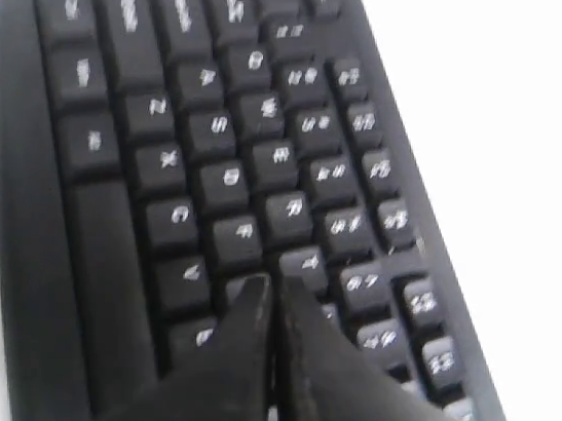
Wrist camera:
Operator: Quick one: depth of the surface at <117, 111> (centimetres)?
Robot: I'd say 16.6 cm.
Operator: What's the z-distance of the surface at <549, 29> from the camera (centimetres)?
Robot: Somewhere near 26.9 cm.
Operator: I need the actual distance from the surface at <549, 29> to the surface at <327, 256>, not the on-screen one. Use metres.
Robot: Around 0.194 m, point to point.
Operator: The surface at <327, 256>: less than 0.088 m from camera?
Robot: No.
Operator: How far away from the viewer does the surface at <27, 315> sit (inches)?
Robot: Roughly 5.7 in from the viewpoint.
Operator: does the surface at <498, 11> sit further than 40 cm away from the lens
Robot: No.
